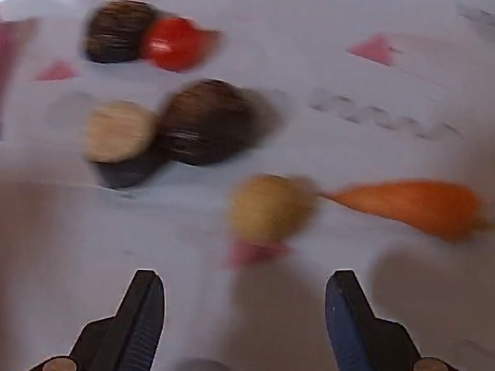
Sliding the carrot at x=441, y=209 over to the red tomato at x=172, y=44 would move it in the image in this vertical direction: up.
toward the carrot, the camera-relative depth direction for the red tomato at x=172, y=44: closer
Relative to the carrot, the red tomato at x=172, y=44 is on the left in the image.
